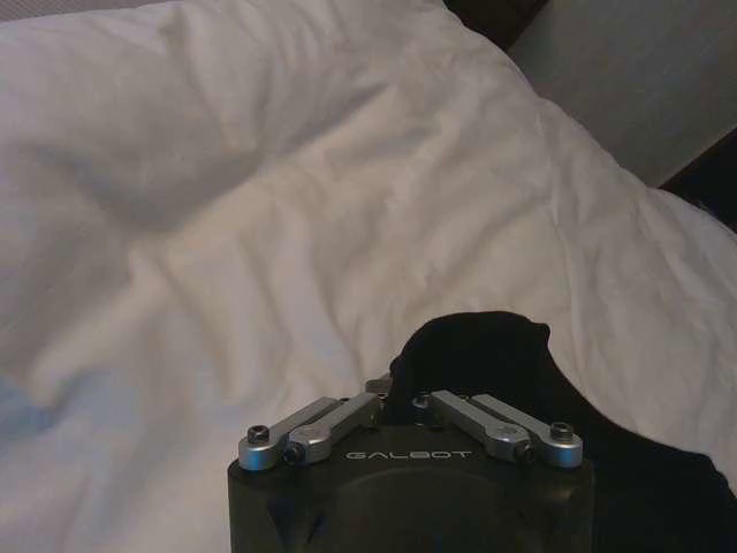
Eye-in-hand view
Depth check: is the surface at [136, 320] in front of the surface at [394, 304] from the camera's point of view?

yep

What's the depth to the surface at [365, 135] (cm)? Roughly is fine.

45

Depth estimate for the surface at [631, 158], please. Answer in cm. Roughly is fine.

311

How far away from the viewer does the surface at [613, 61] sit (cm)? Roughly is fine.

281

